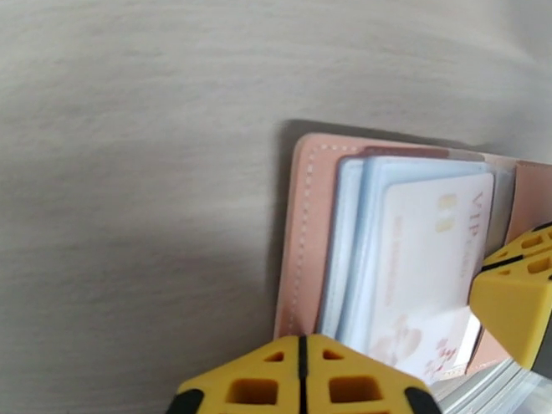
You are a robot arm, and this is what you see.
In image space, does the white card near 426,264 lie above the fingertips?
Yes.
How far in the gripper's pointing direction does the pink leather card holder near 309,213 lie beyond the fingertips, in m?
0.014 m.
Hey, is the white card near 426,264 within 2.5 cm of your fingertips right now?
no
